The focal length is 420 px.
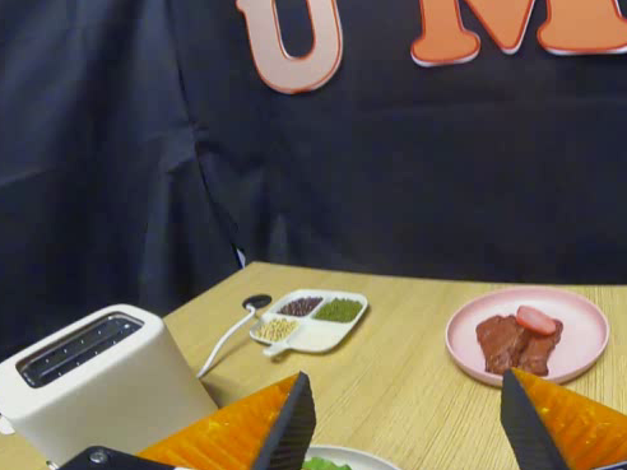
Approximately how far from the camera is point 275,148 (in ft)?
3.502

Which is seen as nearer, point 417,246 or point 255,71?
point 417,246

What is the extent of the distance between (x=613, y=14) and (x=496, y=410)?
642 millimetres

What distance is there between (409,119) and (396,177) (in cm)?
14.6

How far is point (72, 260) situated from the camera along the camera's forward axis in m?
0.995

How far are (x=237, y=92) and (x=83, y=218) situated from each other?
0.575 meters

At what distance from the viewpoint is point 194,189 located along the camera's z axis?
4.039 ft

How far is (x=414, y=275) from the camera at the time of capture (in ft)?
3.026

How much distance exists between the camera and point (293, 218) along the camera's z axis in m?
1.155

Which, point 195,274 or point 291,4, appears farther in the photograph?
point 195,274

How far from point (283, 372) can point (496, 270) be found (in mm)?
470

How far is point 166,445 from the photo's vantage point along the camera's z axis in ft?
0.328

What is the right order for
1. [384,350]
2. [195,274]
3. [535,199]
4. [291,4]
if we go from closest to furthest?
[384,350], [535,199], [291,4], [195,274]

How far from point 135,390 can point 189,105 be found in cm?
110.5

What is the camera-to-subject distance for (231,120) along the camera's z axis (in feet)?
3.723

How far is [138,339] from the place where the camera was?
1.238 ft

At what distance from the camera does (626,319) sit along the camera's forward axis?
448mm

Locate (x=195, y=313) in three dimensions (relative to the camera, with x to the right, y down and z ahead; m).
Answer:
(-0.233, 0.174, 0.780)

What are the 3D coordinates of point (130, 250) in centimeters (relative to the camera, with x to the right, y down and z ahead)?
(-53.2, 5.6, 113.0)

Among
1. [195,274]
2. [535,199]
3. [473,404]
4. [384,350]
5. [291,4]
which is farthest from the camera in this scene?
[195,274]

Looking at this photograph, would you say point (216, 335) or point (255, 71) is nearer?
point (216, 335)

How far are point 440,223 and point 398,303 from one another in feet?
0.765

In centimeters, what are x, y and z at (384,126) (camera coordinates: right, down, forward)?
(13.5, -24.6, 79.5)
